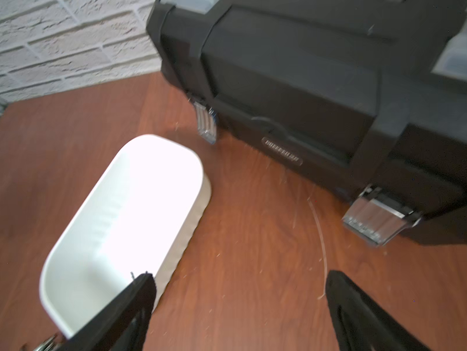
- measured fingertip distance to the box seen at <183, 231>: 6.7 inches
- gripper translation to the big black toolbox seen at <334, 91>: 2.4 inches right, then 2.9 inches up, then 3.1 inches forward
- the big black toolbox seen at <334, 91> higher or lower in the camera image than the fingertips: higher
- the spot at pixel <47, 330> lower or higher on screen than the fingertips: lower
